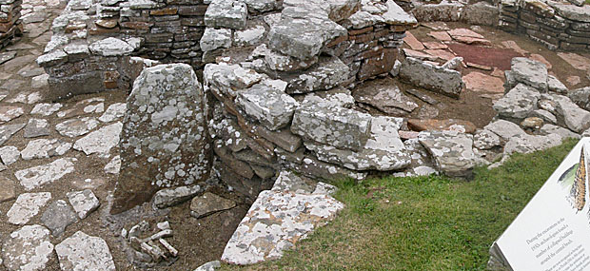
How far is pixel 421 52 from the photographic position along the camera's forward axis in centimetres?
999

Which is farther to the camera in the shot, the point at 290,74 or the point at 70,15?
the point at 70,15

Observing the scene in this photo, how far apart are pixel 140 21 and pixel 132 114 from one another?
3.87 metres

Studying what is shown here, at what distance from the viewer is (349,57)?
24.7 feet

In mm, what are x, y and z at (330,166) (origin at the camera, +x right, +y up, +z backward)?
(387, -344, -5219)

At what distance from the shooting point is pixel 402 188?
5019mm

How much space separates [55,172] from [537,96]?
7.09 meters

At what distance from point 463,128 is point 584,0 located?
23.2 ft

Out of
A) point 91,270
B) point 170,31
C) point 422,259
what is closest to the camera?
point 422,259

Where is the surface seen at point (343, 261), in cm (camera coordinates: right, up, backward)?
(41, -109, -410)

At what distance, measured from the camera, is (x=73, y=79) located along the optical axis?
27.6 feet

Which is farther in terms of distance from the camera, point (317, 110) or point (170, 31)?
point (170, 31)

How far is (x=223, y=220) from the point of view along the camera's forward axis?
5.67m

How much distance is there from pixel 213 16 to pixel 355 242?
4502mm

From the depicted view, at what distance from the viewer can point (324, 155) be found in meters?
5.19

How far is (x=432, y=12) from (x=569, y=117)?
5.86 m

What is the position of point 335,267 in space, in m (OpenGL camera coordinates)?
(0.34, -1.12, -4.04)

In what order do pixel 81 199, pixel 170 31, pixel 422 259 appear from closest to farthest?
pixel 422 259
pixel 81 199
pixel 170 31

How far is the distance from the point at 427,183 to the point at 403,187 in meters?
0.31

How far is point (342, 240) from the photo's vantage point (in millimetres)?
4309

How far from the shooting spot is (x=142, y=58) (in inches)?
327

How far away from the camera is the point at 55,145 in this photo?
7223 millimetres

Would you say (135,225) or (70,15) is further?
(70,15)
